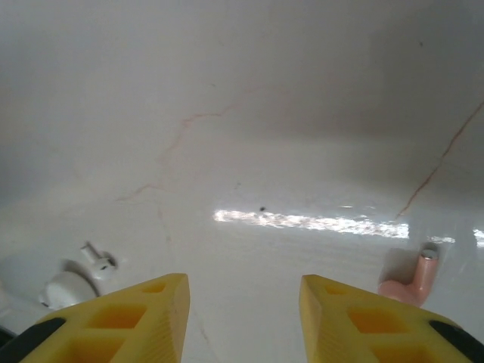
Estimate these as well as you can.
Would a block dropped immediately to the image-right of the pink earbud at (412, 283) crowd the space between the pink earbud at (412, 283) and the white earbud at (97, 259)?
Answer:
no
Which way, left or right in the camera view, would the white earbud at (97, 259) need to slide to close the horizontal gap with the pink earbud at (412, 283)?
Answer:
right
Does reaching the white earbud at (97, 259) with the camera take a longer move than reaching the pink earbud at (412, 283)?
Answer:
yes
